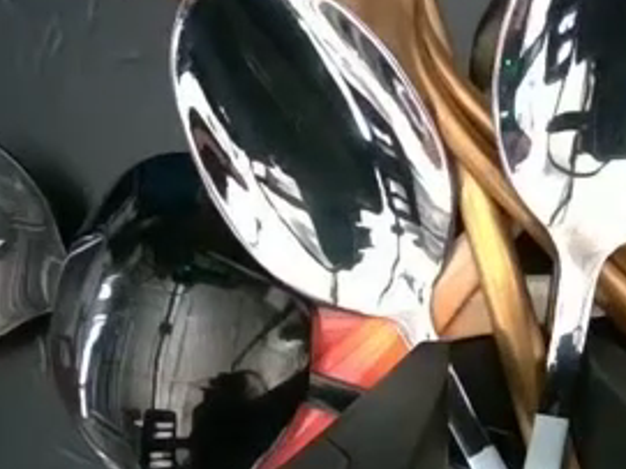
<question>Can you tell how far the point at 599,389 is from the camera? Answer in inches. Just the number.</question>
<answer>3.5</answer>
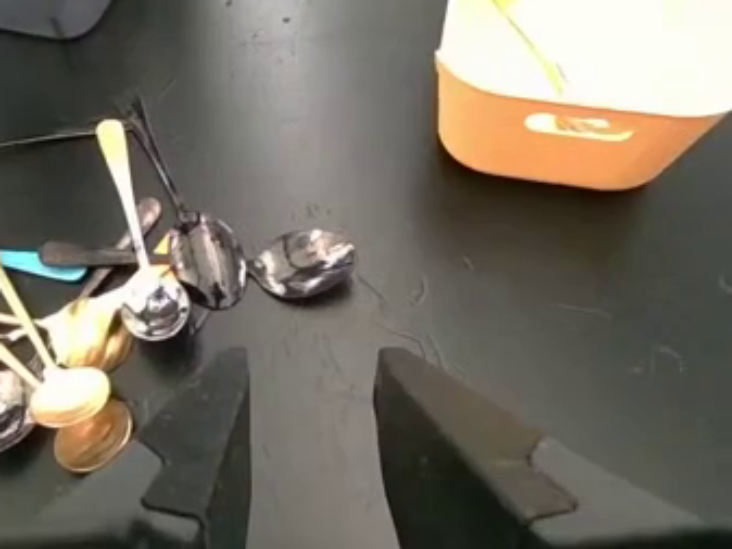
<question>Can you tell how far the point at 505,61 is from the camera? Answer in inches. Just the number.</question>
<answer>19.0</answer>
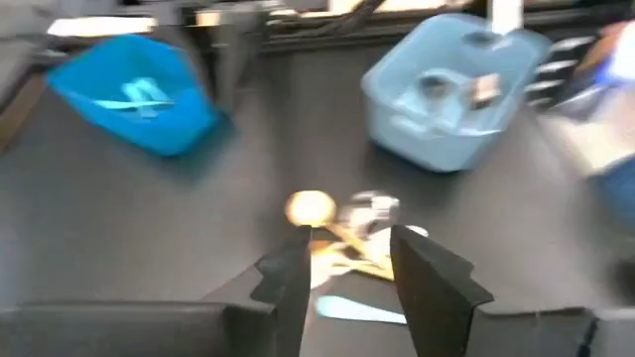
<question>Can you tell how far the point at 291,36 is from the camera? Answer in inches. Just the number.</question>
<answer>20.5</answer>
